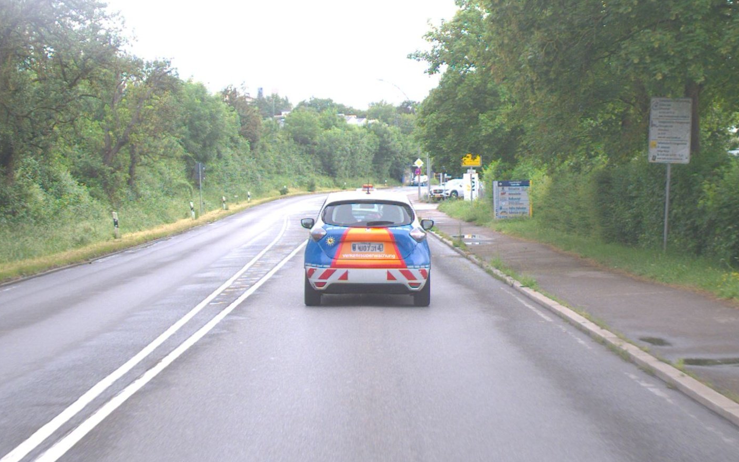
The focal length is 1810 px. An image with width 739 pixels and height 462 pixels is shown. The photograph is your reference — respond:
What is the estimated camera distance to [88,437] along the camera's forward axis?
1066 cm

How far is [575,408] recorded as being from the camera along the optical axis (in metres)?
12.3

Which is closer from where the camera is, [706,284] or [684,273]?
[706,284]

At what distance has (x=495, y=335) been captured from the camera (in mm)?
18541

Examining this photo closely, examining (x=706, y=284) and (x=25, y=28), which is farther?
(x=25, y=28)

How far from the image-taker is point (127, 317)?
2087cm

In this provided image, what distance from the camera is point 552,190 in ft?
203

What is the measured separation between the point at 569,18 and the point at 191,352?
1677cm

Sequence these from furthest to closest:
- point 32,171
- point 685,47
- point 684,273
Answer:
1. point 32,171
2. point 685,47
3. point 684,273

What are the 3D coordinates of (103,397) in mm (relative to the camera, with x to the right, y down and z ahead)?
(-1886, 1171, 12860)

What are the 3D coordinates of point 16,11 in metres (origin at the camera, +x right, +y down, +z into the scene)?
(-9.09, -5.61, 46.56)

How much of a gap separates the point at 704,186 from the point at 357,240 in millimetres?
12272

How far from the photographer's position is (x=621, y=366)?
15.4 metres

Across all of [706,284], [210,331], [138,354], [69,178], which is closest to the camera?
[138,354]

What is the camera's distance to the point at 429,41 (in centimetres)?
7415

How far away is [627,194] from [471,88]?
101ft

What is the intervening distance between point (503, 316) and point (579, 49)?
1316 cm

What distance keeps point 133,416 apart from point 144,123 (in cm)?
6649

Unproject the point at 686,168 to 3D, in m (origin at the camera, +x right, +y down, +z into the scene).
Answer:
(5.84, -1.15, 33.29)

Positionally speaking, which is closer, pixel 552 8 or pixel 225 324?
pixel 225 324

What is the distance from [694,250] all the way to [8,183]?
28.5 metres

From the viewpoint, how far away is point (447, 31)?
73740 mm

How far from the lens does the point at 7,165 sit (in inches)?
2150
